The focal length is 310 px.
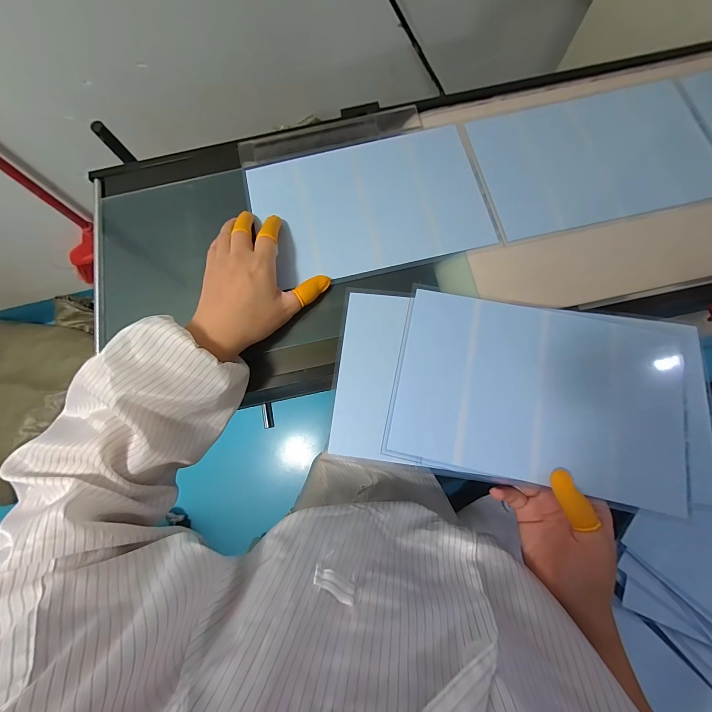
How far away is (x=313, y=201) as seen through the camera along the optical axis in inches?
14.73

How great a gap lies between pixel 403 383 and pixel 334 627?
19.3 centimetres

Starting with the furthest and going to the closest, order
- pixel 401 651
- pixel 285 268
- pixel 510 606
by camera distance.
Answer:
1. pixel 285 268
2. pixel 510 606
3. pixel 401 651

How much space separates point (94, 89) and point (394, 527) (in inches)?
33.78

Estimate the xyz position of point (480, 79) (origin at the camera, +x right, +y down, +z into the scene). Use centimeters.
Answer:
(32.4, -71.7, 80.2)

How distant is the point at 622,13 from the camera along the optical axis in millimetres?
553

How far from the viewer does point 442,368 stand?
1.018 ft

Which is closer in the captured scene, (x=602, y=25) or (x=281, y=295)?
(x=281, y=295)

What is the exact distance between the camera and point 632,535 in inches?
21.96

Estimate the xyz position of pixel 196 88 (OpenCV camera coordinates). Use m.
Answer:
(-0.319, -0.536, 0.619)

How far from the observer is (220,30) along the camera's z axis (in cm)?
58.0

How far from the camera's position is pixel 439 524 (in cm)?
29.2

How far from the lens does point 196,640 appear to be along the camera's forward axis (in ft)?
0.592

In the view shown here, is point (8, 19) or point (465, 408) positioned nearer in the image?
point (465, 408)

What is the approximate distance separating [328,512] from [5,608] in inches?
7.81

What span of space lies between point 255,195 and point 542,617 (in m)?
0.490

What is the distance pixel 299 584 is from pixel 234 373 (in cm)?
16.8

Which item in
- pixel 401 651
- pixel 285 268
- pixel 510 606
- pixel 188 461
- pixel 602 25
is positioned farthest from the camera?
pixel 602 25

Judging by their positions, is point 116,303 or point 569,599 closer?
point 569,599

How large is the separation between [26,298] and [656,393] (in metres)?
1.689

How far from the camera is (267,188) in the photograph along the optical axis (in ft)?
1.242

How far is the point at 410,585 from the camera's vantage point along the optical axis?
0.230 meters

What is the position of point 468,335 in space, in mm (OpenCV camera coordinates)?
(114, -21, 313)
